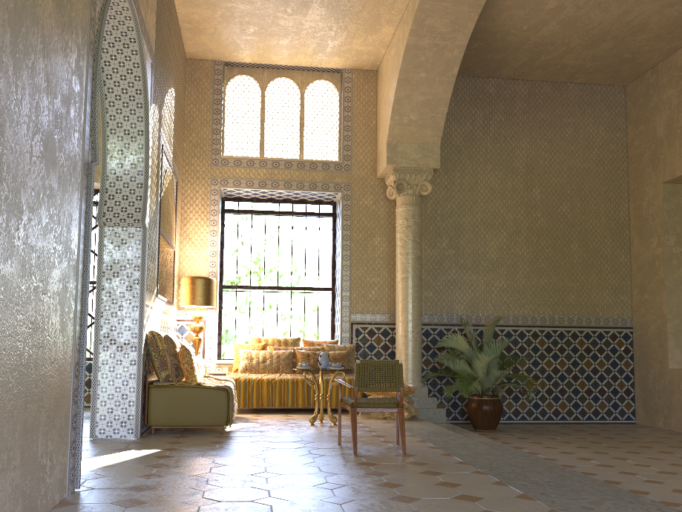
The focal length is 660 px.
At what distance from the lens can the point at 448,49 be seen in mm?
13235

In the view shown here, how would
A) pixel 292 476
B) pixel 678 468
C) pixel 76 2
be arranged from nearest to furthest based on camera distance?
pixel 76 2, pixel 292 476, pixel 678 468

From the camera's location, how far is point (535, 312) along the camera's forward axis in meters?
15.7

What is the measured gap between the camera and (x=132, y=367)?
947cm

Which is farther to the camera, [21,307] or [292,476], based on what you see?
[292,476]

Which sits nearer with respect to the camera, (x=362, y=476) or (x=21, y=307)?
(x=21, y=307)

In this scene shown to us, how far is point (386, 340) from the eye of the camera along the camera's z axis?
15.1m

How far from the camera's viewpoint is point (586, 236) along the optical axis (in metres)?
16.2

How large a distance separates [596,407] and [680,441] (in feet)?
9.79

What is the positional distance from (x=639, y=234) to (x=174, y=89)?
11170 millimetres

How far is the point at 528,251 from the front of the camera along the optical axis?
626 inches

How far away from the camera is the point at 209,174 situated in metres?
15.1

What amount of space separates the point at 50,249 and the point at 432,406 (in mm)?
10282

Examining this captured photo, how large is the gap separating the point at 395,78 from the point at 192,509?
416 inches

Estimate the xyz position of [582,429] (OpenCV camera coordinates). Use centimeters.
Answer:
(535, 384, 1449)

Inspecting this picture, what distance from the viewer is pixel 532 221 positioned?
52.6 feet

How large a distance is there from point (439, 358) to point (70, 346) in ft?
35.1

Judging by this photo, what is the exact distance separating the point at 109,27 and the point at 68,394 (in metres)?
5.38

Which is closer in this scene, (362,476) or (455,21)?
(362,476)

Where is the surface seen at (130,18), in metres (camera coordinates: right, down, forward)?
(-2.78, -3.12, 8.75)

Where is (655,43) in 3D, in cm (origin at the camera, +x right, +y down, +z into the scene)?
(678, -457, 1456)

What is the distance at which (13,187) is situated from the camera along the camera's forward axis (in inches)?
170

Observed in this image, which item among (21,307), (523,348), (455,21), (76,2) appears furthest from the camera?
(523,348)
